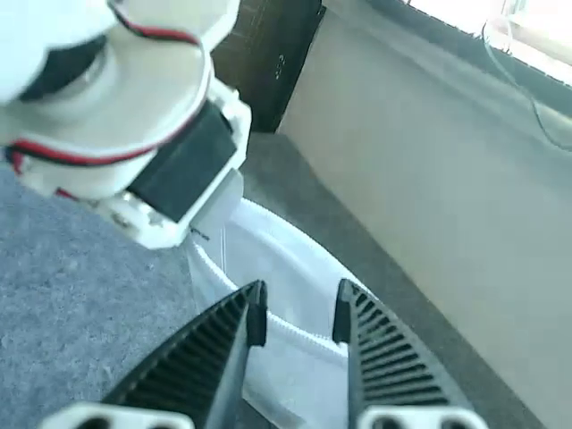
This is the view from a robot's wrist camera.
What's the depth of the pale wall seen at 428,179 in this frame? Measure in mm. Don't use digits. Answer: five hundred forty-four millimetres
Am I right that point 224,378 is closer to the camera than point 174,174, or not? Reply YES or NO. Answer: YES
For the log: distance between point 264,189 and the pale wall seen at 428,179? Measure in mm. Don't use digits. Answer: two hundred thirty-six millimetres
